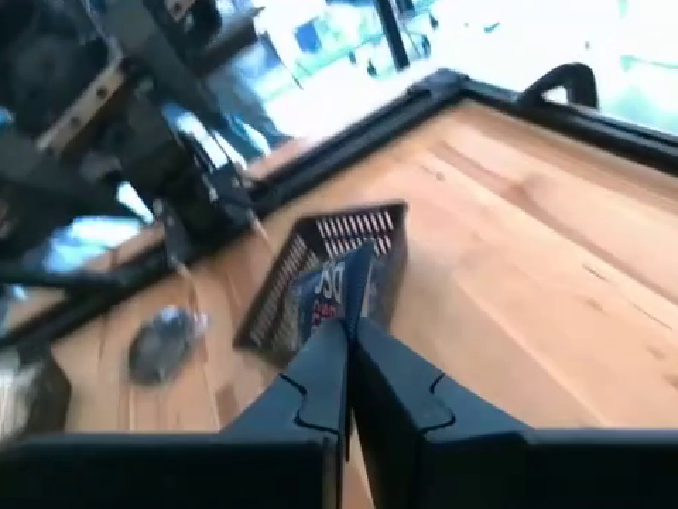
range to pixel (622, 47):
2121 mm.
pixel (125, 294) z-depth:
558 mm.
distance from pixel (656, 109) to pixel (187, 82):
1999 mm.
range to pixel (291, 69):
3278 mm.
